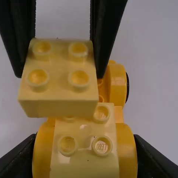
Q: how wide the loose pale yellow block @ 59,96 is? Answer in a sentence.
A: The width across the loose pale yellow block @ 59,96 works out to 3.2 centimetres.
